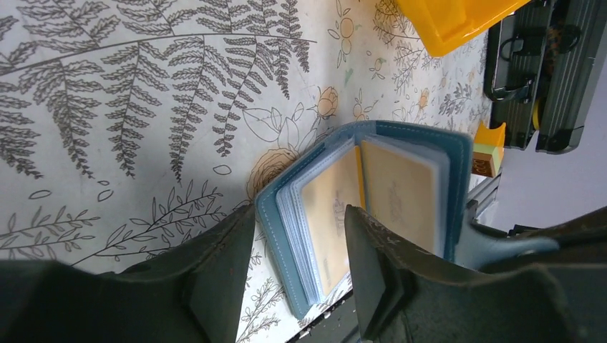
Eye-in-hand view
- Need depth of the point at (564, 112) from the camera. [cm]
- 41.8 centimeters.
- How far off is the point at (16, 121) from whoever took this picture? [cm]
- 8.3 centimeters.
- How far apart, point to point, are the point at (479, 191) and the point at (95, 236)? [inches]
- 23.2 inches.
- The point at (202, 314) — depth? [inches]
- 2.8 inches.
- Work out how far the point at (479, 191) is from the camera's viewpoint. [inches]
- 21.6 inches.
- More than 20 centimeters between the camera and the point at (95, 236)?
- No.
